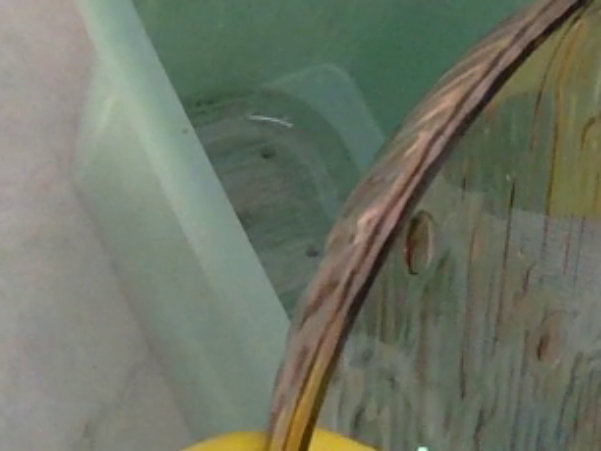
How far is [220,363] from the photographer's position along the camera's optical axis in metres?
0.310

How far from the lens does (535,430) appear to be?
0.517 feet

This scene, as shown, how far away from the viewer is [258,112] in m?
0.477

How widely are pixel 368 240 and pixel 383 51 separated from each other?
1.411ft

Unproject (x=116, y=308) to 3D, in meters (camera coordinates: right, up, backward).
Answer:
(-0.097, -0.044, -0.407)

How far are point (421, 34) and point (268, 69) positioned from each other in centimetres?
9.4

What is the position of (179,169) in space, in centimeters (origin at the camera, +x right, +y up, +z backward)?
(-3.7, 1.7, -23.6)

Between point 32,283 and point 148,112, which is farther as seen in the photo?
point 32,283

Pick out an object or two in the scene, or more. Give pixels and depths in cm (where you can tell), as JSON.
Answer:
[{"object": "bin", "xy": [165, 202]}, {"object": "plate", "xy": [594, 242], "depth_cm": 14.9}]

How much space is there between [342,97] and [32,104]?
198 mm

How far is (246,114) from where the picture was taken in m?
0.473

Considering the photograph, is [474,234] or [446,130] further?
[474,234]

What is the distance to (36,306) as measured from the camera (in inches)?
15.36

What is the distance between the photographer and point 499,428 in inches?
5.92

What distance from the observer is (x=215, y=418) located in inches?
13.93

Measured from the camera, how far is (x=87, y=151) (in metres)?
0.372

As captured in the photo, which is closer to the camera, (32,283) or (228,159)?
(32,283)

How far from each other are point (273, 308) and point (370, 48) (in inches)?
11.75
